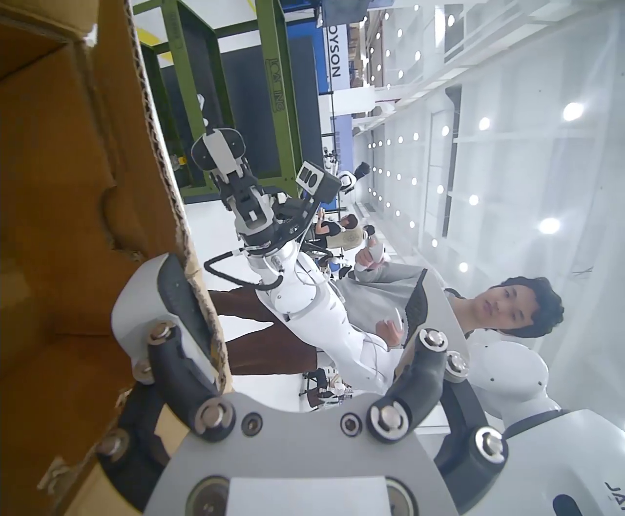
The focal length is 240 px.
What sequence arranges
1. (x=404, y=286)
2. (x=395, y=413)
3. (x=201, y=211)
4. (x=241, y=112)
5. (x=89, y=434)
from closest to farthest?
(x=395, y=413), (x=89, y=434), (x=404, y=286), (x=241, y=112), (x=201, y=211)

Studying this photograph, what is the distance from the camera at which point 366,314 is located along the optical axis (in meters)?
0.93

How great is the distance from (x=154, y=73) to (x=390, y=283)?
1.43 metres

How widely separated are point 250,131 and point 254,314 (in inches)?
35.83

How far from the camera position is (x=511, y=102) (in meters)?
3.48

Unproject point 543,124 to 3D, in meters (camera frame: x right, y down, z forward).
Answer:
(3.465, -1.990, 3.054)

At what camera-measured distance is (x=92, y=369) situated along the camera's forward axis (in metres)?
0.18

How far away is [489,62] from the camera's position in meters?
3.72

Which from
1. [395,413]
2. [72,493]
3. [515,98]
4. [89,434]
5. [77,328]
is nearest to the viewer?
[395,413]

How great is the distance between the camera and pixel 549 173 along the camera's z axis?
3.10 meters

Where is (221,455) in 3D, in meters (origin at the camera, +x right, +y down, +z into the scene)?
(-0.019, 0.044, 0.051)

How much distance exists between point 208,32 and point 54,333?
1259mm

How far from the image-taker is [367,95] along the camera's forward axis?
18.373 feet

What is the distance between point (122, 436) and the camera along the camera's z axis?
6.2 centimetres

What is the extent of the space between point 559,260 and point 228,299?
4540mm

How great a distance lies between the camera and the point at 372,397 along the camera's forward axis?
0.06 meters

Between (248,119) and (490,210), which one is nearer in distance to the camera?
(248,119)

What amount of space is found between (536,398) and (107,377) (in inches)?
23.10

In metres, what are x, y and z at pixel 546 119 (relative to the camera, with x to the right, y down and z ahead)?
(3.462, -2.030, 2.987)

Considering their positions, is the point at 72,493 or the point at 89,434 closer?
the point at 72,493

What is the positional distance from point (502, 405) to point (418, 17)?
24.497 ft

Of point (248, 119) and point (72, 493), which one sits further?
point (248, 119)

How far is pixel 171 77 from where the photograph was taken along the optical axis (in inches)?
43.11
